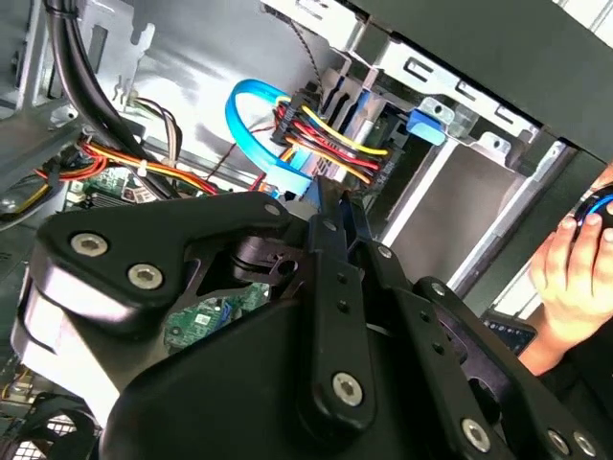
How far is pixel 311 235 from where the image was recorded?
11.2 cm

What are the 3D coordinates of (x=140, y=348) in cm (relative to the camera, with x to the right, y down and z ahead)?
(-3.0, 2.2, 6.9)

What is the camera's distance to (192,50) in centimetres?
28.0

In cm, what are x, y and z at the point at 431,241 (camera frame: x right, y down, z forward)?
(8.7, 1.0, 26.2)

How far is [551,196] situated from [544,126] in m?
0.035

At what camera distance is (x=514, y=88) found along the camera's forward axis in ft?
0.492

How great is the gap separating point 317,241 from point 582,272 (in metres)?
0.375

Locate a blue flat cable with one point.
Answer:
(237, 122)

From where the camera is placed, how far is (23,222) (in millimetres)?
316

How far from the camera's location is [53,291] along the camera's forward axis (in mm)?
66

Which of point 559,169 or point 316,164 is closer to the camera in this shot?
point 559,169

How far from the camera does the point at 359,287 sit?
9.2 cm

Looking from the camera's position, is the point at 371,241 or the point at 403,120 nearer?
the point at 371,241

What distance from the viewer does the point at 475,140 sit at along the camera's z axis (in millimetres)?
175

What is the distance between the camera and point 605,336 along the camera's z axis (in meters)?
0.517

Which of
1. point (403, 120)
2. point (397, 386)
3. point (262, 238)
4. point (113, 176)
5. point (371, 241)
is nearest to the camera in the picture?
point (397, 386)

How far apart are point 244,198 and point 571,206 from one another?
0.526ft

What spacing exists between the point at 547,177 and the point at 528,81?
0.050 metres
